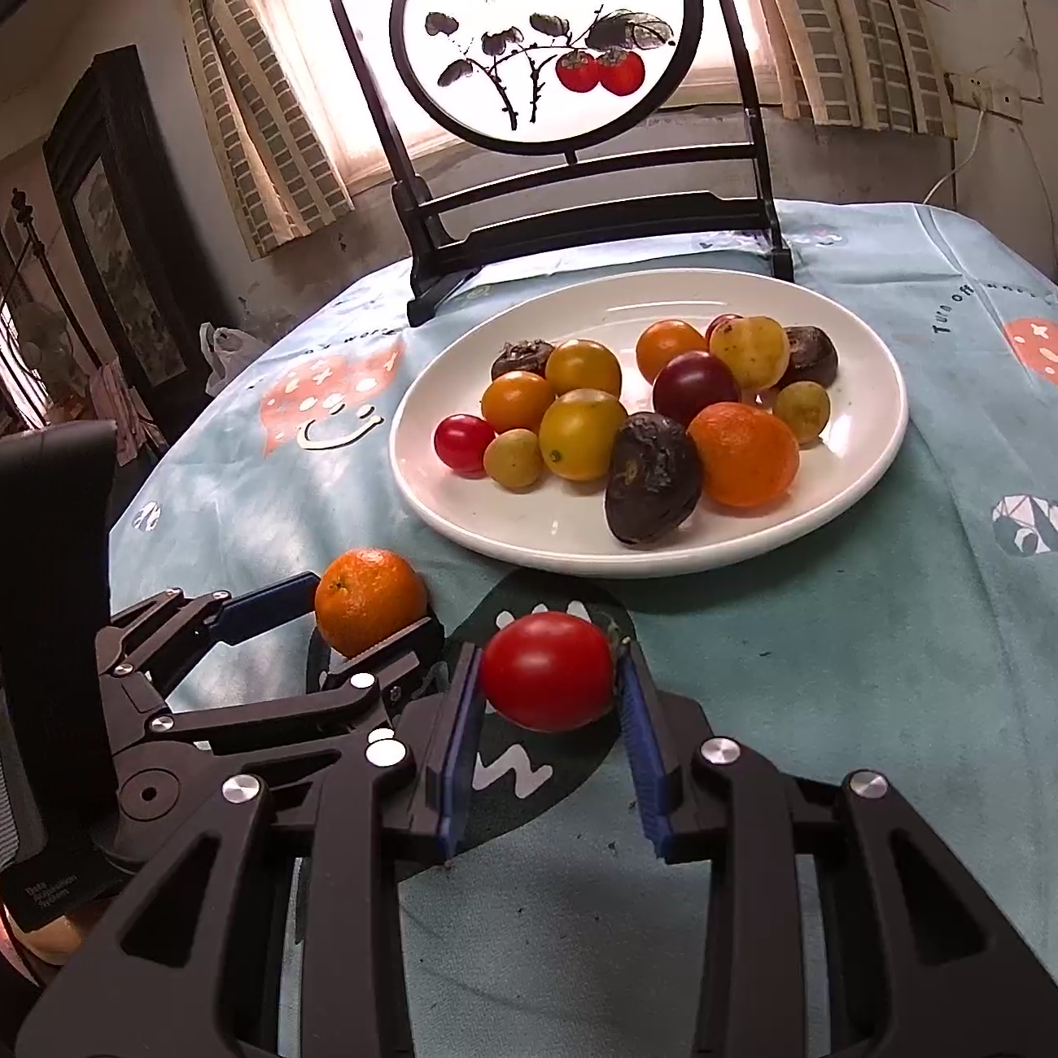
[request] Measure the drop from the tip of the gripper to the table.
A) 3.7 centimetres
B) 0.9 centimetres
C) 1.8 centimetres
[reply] A
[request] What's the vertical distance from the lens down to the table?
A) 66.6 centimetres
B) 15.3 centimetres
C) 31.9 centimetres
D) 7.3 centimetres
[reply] B
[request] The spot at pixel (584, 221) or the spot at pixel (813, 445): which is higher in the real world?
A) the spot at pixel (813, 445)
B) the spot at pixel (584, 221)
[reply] B
